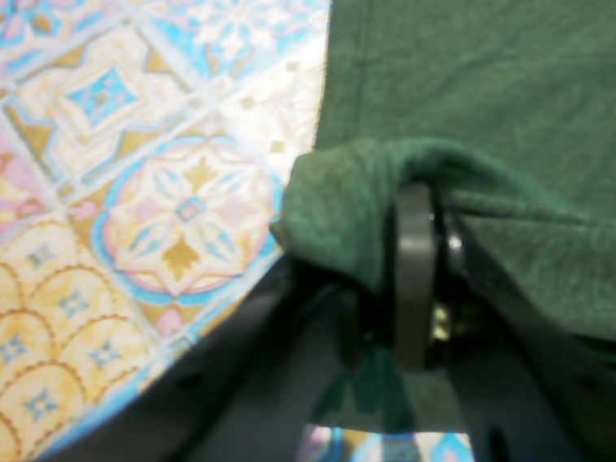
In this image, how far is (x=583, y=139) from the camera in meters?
0.203

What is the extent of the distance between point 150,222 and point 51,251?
0.150 feet

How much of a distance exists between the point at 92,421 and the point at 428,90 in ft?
0.706

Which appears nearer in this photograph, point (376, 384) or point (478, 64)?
point (376, 384)

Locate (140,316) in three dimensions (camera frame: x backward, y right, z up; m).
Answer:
(-0.210, -0.071, -0.038)

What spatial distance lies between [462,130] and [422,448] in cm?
14.9

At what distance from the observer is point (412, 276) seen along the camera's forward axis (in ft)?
0.307

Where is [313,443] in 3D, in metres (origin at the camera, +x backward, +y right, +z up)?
(-0.176, 0.003, -0.085)

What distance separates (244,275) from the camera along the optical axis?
0.209 meters

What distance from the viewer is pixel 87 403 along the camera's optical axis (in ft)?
0.653

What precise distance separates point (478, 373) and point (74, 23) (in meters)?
0.299

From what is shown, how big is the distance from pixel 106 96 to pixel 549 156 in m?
0.234

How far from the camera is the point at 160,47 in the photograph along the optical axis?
10.58 inches

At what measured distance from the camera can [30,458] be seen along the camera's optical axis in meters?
0.195

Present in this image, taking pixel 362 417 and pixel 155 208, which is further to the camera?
pixel 155 208

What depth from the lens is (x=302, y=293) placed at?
0.089 meters

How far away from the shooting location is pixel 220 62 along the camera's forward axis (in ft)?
0.849

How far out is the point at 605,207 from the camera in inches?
7.41

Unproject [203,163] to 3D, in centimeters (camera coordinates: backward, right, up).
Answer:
(-23.6, -5.0, 3.4)

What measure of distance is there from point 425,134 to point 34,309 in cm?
19.6

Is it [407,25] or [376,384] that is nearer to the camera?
[376,384]
